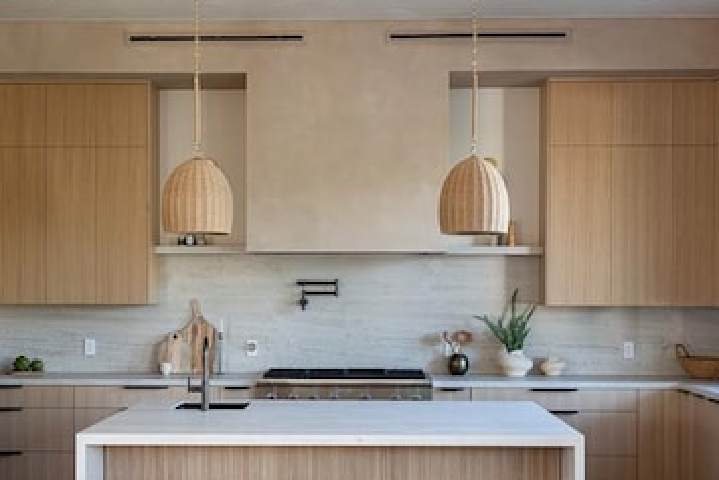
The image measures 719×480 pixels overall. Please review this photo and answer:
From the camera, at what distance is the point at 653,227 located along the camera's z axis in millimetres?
5757

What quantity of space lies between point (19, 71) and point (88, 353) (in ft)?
6.19

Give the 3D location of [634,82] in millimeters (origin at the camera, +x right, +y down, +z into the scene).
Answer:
(1758, -1002, 5809)

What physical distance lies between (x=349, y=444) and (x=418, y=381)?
6.97ft

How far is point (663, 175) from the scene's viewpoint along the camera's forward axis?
227 inches

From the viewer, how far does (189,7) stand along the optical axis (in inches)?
210

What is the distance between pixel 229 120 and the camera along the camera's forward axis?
6102 mm

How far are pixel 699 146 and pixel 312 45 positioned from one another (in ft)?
8.36

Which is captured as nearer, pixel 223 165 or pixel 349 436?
pixel 349 436

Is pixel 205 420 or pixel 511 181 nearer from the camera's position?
pixel 205 420

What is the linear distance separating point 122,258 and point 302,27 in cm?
186

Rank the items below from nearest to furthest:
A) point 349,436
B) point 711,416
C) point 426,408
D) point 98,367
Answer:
point 349,436, point 426,408, point 711,416, point 98,367

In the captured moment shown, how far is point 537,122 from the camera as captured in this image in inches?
239

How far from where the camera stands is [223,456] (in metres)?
3.65

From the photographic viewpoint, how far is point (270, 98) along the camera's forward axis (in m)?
5.63

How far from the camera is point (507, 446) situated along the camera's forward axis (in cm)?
352

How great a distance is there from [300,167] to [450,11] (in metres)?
1.30

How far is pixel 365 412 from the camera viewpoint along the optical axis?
3.80 metres

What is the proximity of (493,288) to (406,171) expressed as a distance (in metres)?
1.06

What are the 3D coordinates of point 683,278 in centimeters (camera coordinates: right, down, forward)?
(207, 25, 573)

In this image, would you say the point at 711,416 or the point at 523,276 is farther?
the point at 523,276

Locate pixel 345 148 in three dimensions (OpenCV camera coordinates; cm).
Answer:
(-9, -57, 563)

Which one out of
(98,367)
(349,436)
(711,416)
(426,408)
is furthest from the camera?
(98,367)
